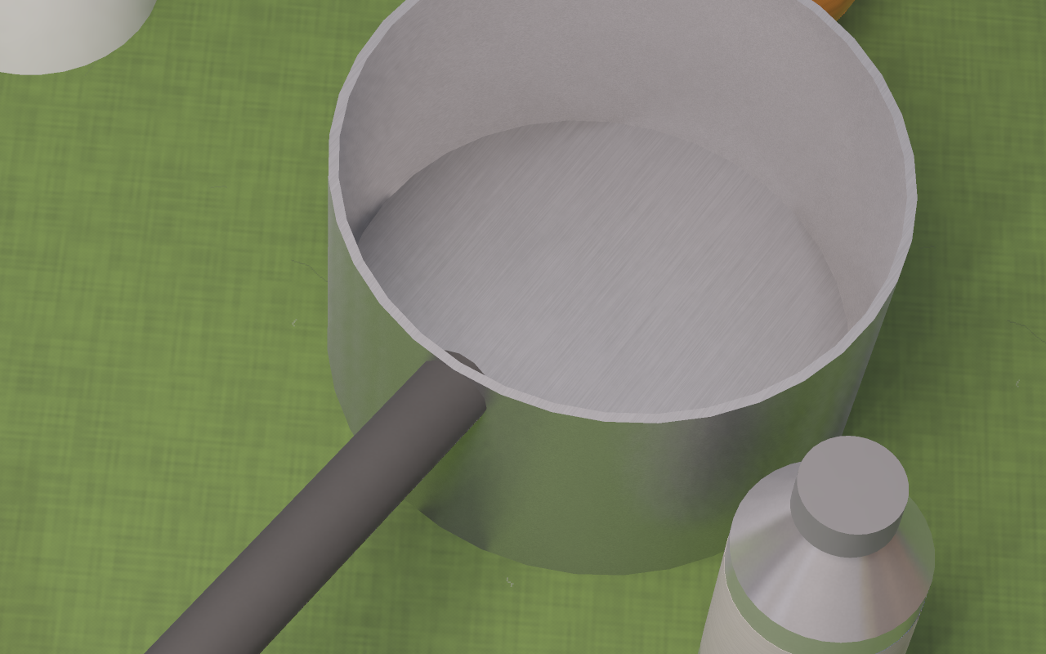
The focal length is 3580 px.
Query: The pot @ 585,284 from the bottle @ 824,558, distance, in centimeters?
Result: 18.5
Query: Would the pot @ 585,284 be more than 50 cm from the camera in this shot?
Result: Yes.
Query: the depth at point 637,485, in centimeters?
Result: 101.7
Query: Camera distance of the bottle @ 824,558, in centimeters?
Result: 95.8
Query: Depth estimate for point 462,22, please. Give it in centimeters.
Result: 108.3
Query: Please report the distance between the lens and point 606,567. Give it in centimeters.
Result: 106.3
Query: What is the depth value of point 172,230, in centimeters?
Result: 111.9
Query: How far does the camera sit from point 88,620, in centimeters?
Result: 104.6
